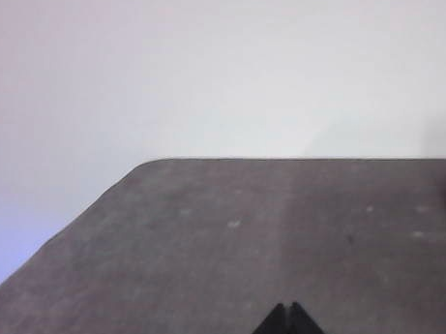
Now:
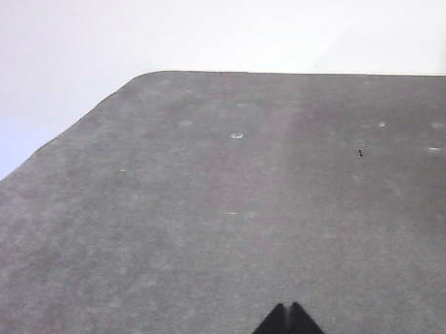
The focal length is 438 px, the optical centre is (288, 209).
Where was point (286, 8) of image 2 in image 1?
[278, 103]
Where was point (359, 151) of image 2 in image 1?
[349, 237]
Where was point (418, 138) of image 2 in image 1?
[404, 223]
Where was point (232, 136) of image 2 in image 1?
[230, 224]
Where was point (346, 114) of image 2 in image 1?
[336, 200]
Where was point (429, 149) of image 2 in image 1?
[414, 234]
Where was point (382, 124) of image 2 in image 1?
[370, 209]
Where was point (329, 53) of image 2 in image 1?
[318, 141]
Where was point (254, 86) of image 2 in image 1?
[250, 172]
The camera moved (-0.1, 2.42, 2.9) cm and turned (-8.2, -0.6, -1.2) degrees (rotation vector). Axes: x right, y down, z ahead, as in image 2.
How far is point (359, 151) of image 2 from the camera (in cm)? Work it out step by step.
Match in image 1: (349, 237)
Lens distortion: small
Corrected for the turn = (349, 237) rotated by (8.2, 0.6, 1.2) degrees = (354, 176)
Parallax in y = 176 - 151 = 25 px
Pixels from centre = 176 - 209 = -33 px
Depth = (focal length * move down - pixels from centre * move ahead) / parallax = (438 * 2.42 - (-33) * 2.9) / 25 = (1059.96 - (-95.7)) / 25 = 1155.66 / 25 = 46.2 cm
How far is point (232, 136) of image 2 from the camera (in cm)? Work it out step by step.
Match in image 1: (230, 224)
Lens distortion: small
Corrected for the turn = (230, 224) rotated by (8.2, 0.6, 1.2) degrees = (235, 160)
Parallax in y = 160 - 136 = 24 px
Pixels from centre = 160 - 209 = -49 px
Depth = (focal length * move down - pixels from centre * move ahead) / parallax = (438 * 2.42 - (-49) * 2.9) / 24 = (1059.96 - (-142.1)) / 24 = 1202.06 / 24 = 50.1 cm
